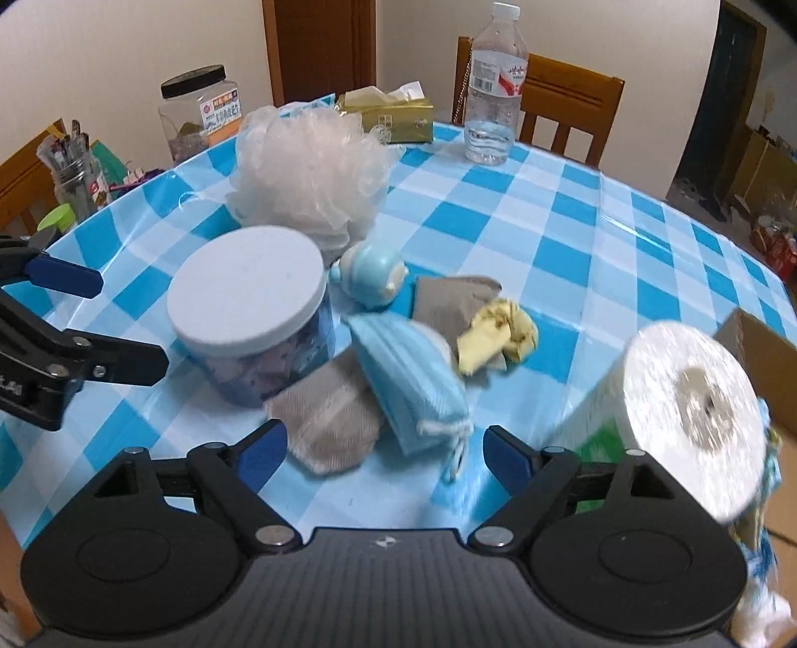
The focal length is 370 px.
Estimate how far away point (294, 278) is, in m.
0.202
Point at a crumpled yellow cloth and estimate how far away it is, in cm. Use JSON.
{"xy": [498, 334], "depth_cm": 22.6}
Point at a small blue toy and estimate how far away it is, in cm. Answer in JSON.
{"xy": [371, 274], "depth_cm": 25.3}
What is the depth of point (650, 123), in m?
1.267
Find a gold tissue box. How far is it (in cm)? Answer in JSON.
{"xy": [393, 115], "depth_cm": 44.1}
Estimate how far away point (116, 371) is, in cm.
11.8
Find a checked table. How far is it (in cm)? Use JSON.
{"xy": [572, 224], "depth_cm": 36.4}
